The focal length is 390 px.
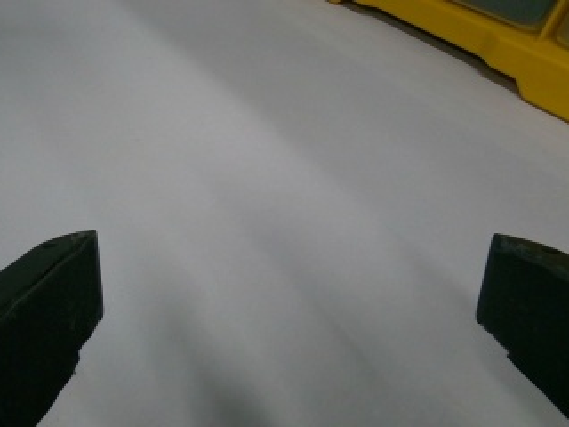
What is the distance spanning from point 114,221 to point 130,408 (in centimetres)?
7.5

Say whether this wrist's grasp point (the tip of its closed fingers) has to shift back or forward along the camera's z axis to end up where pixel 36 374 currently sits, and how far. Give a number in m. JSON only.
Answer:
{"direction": "back", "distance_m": 0.053}

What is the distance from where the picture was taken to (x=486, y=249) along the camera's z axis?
159 mm

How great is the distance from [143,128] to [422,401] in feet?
0.551

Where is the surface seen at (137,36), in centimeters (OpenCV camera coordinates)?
(-9.7, -11.6, 24.5)

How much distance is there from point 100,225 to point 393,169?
0.434ft

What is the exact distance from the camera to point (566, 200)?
177mm

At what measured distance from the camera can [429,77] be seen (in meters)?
0.228

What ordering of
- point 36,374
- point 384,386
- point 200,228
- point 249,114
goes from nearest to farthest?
point 36,374 < point 384,386 < point 200,228 < point 249,114

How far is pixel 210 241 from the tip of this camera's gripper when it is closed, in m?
0.051

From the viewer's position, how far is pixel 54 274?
0.064m

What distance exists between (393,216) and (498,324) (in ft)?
0.272

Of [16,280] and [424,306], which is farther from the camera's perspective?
[424,306]

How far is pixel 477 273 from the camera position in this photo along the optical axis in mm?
152

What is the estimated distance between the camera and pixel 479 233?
0.536 feet

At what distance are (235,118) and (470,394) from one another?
0.503ft

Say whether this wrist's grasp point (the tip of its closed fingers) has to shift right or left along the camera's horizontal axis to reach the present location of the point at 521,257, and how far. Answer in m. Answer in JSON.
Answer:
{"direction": "right", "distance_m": 0.048}

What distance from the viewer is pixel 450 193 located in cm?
17.6

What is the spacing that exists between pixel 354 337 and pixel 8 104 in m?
0.216

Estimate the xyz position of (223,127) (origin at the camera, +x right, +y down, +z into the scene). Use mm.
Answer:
(-32, -44, 195)

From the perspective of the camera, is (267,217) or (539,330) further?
(267,217)

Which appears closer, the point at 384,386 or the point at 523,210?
the point at 384,386

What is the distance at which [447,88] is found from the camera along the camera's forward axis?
0.729ft

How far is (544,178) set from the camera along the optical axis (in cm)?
18.4

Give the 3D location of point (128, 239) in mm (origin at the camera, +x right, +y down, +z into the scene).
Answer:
(-64, 10, 152)

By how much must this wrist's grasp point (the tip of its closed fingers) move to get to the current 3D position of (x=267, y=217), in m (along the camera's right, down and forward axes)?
(-0.006, -0.005, 0.050)

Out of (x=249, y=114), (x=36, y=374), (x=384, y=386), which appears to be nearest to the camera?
(x=36, y=374)
